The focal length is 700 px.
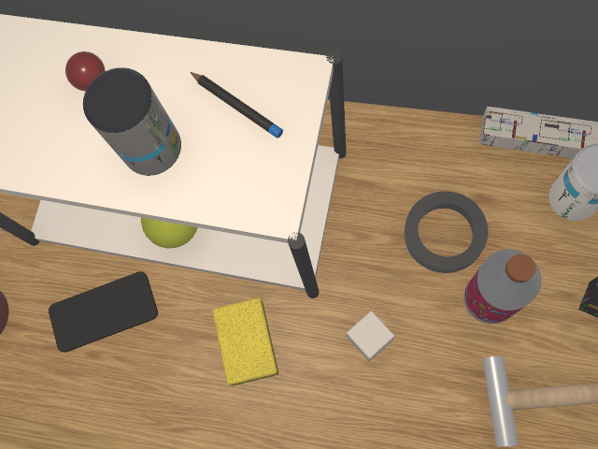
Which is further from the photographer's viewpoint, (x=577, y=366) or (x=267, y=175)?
(x=577, y=366)

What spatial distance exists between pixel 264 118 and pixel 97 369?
46.3 centimetres

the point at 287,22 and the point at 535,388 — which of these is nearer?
the point at 535,388

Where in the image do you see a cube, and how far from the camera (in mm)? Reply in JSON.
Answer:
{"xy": [370, 336], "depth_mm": 916}

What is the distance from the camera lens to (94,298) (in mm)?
997

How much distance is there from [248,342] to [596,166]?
494mm

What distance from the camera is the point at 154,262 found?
3.318ft

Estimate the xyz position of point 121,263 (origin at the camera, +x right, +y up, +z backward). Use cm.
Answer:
(-26.0, -5.7, -101.8)

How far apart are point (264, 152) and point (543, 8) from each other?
572 mm

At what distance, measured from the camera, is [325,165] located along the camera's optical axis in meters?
1.02

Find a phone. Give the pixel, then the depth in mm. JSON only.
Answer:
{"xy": [103, 311], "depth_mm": 991}

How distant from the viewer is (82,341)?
98.1cm

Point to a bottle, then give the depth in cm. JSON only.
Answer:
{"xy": [502, 286], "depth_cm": 80.9}

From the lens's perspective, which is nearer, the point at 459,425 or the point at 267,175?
the point at 267,175

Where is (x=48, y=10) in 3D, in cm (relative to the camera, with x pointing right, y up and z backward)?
(-47.1, 40.1, -130.0)

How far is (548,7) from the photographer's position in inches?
41.87

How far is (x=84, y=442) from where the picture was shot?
175.2 cm

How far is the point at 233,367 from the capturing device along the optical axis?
0.94m

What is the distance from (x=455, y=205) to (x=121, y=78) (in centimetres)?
51.8

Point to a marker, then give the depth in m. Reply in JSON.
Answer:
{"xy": [238, 105], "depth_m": 0.751}

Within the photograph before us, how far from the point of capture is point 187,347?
976 mm
